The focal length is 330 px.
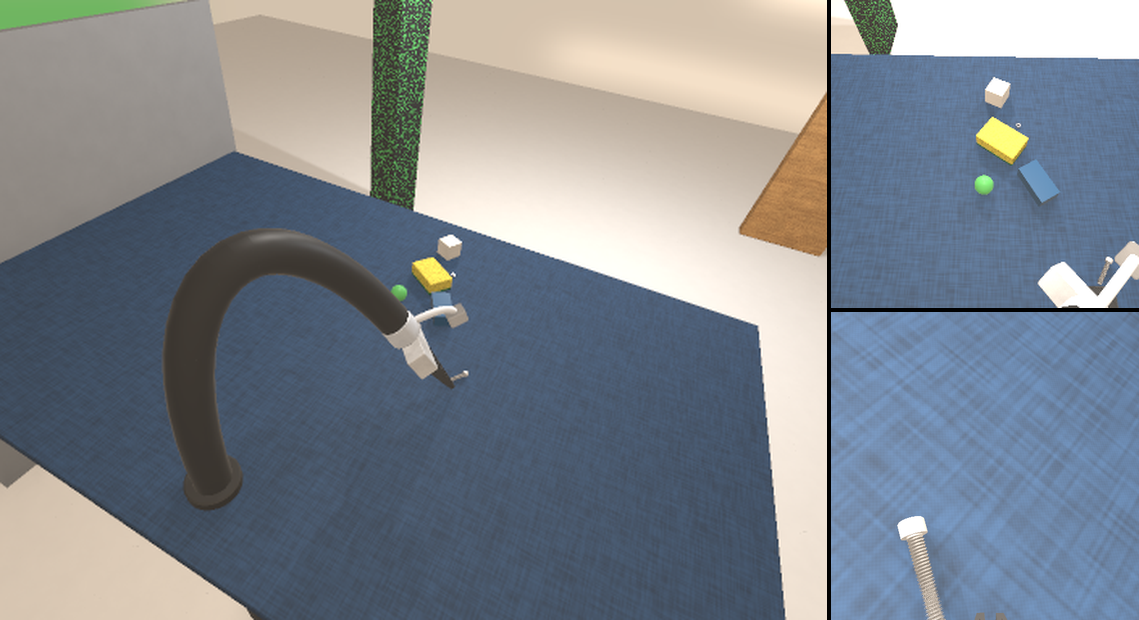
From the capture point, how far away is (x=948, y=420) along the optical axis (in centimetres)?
18.5

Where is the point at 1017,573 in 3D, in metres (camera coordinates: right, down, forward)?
(0.016, 0.052, 0.161)

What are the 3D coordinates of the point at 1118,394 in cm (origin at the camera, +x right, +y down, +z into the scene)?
(9.0, -4.9, 22.9)

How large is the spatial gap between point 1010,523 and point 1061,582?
0.122ft

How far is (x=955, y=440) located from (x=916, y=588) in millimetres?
79

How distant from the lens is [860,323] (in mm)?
197

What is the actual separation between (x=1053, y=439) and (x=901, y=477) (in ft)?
0.30

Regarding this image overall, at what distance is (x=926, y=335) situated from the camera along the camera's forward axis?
20.6 cm

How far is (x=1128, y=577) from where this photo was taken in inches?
6.91

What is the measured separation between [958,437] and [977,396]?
0.104ft

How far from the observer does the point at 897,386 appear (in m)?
0.19

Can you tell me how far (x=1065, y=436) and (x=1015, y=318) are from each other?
9.5cm

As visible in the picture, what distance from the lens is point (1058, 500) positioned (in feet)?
0.60

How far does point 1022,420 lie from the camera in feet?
0.65

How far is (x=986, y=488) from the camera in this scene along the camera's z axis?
17.5 centimetres

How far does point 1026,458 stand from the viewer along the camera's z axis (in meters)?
0.19

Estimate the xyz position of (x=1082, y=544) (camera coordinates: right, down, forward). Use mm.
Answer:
(51, 41, 176)

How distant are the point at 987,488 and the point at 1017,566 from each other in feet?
0.14
